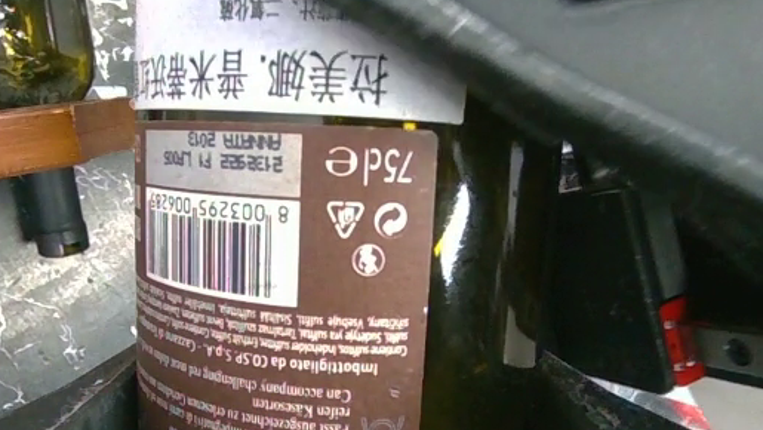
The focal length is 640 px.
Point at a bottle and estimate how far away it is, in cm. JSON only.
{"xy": [344, 192], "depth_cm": 9.0}
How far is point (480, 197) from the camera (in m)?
0.095
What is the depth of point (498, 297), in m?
0.099
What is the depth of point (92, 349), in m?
0.431
